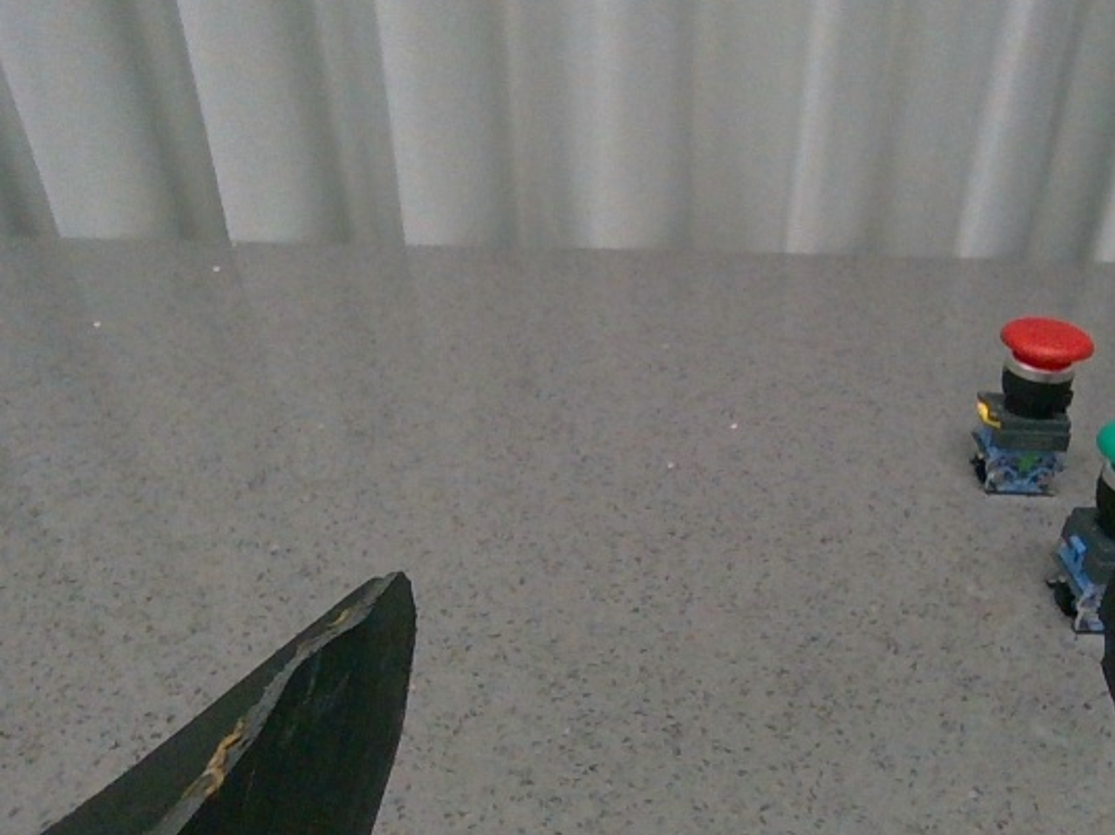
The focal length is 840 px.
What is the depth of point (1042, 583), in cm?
33.3
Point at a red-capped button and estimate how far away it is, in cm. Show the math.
Pixel: (1047, 343)
Edges: (1005, 344), (1093, 344)
Span in the image = 1093 - 1005 = 88 px
Real span ≈ 3.6 cm
Depth = focal length * real span / span in the image = 840 * 3.6 / 88 = 34.4 cm
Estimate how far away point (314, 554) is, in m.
0.34
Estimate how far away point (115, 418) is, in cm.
44.0
